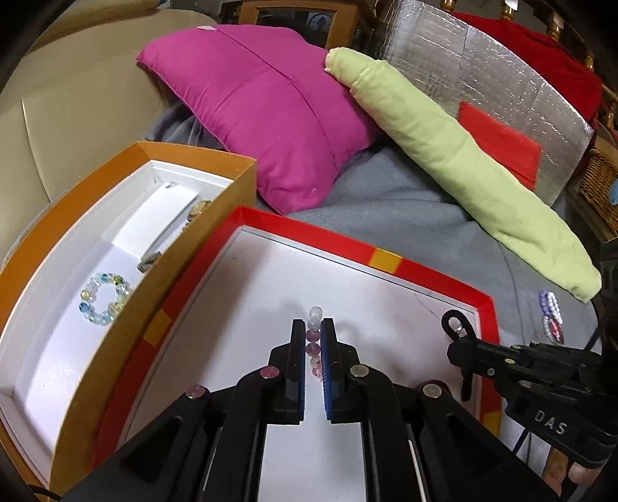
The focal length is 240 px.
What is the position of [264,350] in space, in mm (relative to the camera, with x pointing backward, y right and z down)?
(-157, -31, 59)

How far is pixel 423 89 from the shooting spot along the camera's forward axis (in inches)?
25.15

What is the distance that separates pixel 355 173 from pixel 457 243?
18.3cm

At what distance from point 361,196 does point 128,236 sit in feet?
0.939

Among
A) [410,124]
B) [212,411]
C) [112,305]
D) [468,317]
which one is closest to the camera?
[212,411]

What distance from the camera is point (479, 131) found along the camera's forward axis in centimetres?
60.1

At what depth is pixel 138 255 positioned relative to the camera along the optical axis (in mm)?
182

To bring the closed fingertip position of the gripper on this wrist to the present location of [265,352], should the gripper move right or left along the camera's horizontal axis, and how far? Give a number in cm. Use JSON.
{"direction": "left", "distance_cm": 3.0}

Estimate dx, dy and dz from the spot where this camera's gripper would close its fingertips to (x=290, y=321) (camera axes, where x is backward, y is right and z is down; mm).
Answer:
(-43, -13, 8)

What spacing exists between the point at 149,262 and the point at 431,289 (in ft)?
0.858

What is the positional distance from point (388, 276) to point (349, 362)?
0.135 m

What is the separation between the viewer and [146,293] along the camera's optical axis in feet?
0.395

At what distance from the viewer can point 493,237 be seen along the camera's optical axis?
0.345 metres

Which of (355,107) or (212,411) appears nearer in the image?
(212,411)

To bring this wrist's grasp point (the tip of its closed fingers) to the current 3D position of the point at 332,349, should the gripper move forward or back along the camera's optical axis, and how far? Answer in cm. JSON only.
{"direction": "back", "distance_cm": 3.8}

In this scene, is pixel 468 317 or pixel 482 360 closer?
pixel 482 360

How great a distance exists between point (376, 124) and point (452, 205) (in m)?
0.192

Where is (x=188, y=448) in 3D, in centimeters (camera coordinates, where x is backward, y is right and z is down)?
(-4.4, -3.3, 5.0)

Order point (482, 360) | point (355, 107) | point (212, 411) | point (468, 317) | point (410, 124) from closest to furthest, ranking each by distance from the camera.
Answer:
point (212, 411), point (482, 360), point (468, 317), point (410, 124), point (355, 107)

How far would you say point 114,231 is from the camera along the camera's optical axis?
0.625ft

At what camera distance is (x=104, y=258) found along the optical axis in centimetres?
17.1

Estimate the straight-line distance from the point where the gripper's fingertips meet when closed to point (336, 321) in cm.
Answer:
5.4

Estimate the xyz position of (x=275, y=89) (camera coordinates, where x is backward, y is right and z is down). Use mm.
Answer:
(-232, -41, -216)

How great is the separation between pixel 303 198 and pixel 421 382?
21.8cm

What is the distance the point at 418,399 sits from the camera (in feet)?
0.215

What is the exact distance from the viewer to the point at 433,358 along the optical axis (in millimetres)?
168
